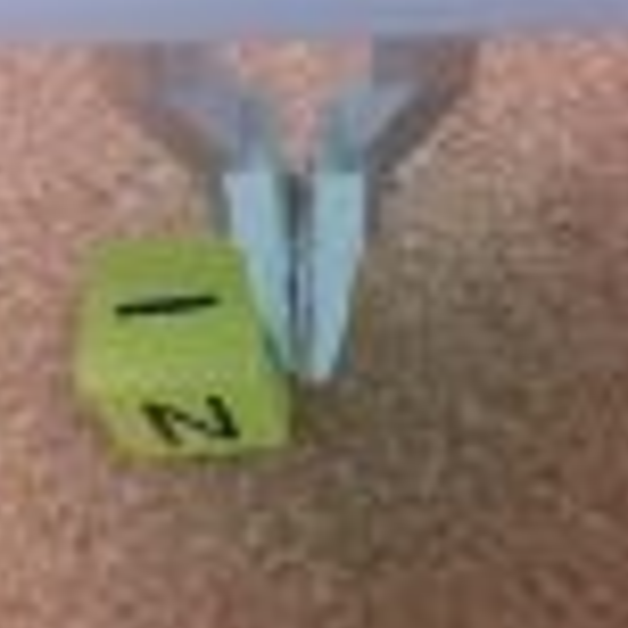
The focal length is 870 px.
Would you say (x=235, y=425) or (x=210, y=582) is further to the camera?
(x=235, y=425)

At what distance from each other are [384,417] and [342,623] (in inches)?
1.71

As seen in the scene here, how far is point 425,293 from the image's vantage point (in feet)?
0.661

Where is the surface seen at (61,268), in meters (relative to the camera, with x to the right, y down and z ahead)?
(-0.062, -0.011, 0.217)

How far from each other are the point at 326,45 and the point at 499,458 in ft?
0.420

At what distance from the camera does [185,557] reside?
0.178 m

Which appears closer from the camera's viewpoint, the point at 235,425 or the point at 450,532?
the point at 450,532

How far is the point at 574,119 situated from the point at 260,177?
0.276 feet

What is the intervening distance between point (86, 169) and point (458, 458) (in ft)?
0.408

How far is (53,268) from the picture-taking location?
0.714 feet

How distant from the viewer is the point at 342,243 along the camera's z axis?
0.211 m

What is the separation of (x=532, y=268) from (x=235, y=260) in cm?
7.4

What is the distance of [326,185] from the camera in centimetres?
19.7

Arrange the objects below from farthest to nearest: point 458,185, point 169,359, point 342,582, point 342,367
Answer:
point 169,359 → point 458,185 → point 342,367 → point 342,582

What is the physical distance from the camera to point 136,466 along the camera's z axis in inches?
7.43

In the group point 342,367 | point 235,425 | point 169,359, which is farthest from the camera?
point 235,425

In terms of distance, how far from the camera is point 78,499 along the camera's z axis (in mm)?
187

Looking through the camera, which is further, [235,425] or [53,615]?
[235,425]

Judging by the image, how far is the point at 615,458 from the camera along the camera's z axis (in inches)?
6.96

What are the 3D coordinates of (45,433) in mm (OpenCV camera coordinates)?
(-60, 27, 195)

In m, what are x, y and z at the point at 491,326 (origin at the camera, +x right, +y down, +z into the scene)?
(0.040, 0.003, 0.195)

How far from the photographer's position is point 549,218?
0.207 metres

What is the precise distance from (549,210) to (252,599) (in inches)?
4.42
